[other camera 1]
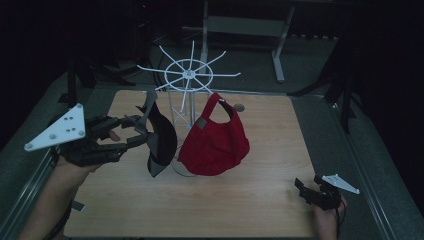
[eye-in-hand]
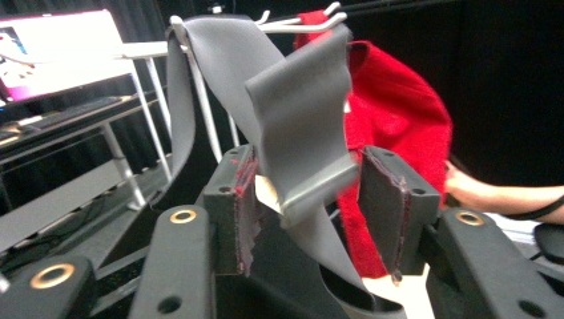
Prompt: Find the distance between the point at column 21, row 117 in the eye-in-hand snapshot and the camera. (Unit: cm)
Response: 146 cm.

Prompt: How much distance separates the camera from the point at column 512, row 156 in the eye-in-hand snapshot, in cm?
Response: 121 cm.

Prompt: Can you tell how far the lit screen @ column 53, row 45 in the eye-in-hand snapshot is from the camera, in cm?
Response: 140 cm.

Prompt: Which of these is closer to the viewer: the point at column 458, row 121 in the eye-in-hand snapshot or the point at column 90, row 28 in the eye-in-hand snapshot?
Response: The point at column 458, row 121 in the eye-in-hand snapshot.

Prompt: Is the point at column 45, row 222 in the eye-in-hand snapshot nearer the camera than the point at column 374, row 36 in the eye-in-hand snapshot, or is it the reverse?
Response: The point at column 374, row 36 in the eye-in-hand snapshot.

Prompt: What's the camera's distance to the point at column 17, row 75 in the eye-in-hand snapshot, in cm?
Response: 131 cm.

